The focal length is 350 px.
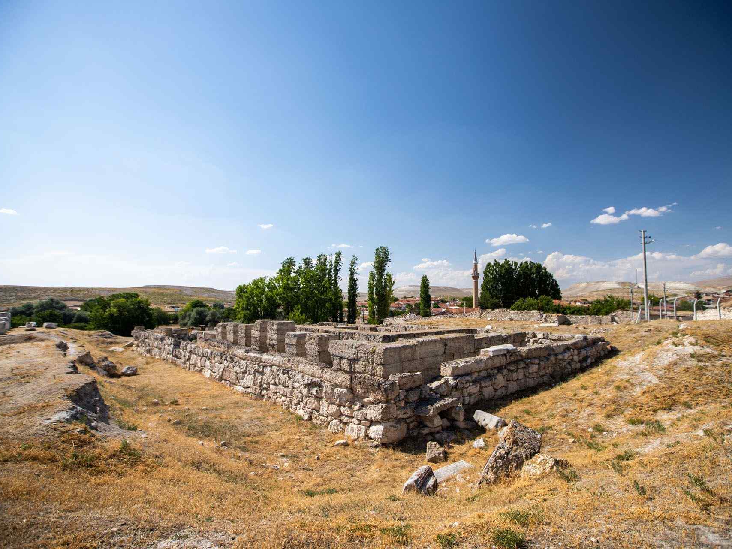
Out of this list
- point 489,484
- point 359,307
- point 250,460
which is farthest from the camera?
point 359,307

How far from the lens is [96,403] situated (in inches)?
338

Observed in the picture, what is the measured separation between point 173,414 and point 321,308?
25.8 metres

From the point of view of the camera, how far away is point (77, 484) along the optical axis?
445cm

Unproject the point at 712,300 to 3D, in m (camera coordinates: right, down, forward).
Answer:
(23.74, 1.86, 22.91)

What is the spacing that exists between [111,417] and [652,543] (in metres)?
9.87

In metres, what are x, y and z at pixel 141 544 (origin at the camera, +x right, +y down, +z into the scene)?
(-2.24, 2.72, 3.60)

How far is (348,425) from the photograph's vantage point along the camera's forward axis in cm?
844

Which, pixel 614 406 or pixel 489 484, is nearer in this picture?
pixel 489 484

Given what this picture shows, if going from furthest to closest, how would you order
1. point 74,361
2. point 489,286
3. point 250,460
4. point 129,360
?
1. point 489,286
2. point 129,360
3. point 74,361
4. point 250,460

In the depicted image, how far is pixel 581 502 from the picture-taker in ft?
12.5

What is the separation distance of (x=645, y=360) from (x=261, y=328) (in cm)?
1363

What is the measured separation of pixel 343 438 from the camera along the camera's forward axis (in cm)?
823

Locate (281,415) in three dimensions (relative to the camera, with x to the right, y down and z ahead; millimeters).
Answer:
(-2431, 4145, 10264)

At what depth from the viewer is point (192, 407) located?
11246 mm

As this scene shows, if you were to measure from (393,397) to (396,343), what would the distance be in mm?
1552

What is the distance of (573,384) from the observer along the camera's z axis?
9885 mm

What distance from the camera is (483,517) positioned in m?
3.94

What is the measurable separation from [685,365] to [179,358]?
20792 millimetres

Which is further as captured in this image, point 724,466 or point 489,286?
point 489,286

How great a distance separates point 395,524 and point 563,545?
5.98ft

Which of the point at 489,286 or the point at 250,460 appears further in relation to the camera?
the point at 489,286

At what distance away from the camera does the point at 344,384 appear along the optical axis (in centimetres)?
876
